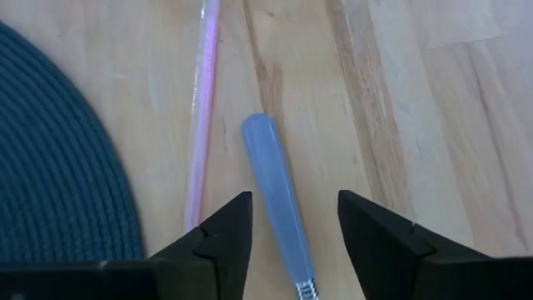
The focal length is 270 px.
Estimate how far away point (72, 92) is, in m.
0.140
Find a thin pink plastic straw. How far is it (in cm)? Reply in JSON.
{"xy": [206, 61], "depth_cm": 14.5}
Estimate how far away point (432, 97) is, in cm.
14.1
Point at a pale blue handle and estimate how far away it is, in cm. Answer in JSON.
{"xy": [260, 128], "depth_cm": 13.8}
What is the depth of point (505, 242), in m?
0.132
